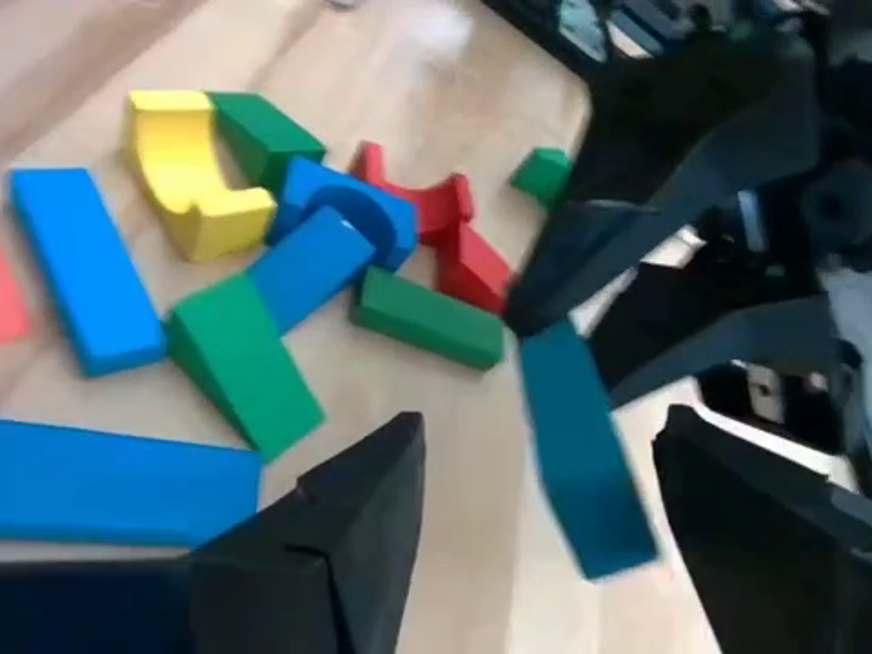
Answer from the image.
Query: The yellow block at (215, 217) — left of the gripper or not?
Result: yes
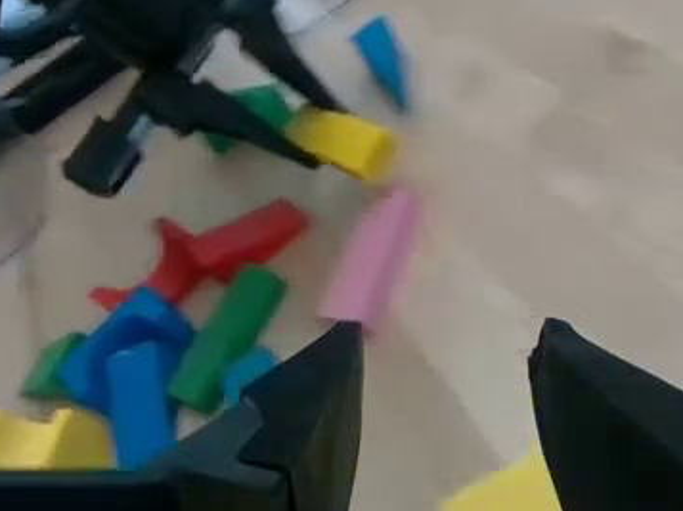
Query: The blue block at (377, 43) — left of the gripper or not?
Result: yes
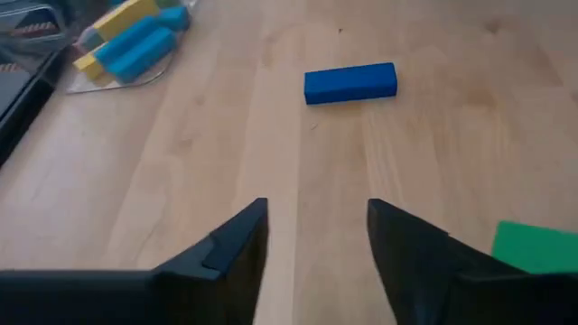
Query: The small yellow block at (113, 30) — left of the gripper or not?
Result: yes
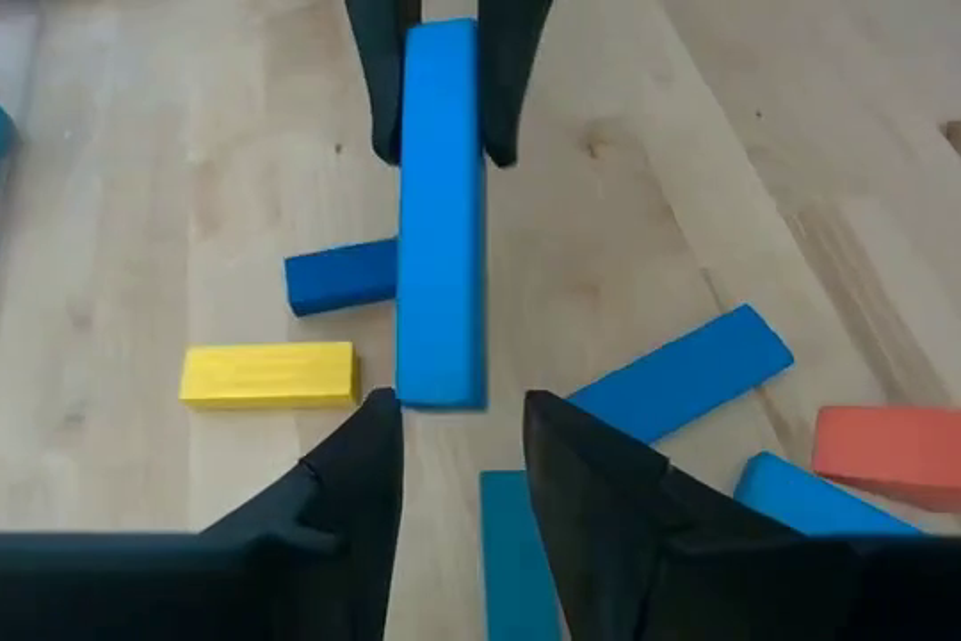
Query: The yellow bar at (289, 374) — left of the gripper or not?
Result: yes
